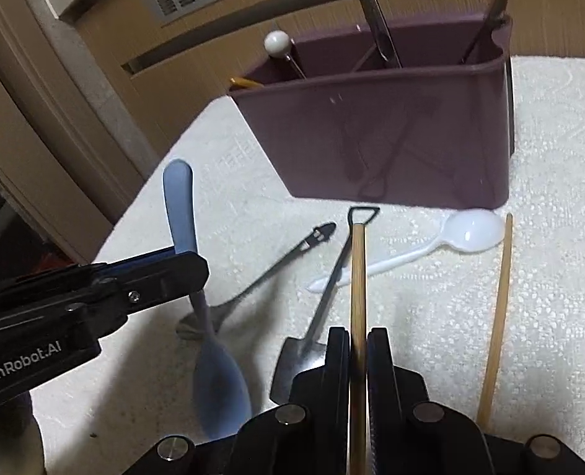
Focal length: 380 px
From where the picture was taken, the caddy at (395, 129) is about 8.2 inches away.
From where the picture was taken, the white plastic spoon at (439, 243) is about 8.9 inches away.
From where the picture was taken, the black spatula-like utensil at (324, 308) is about 9.2 inches away.
From where the picture was taken, the wooden chopstick at (358, 277) is about 5.7 inches away.
From where the picture was taken, pixel (90, 116) is about 23.9 inches away.
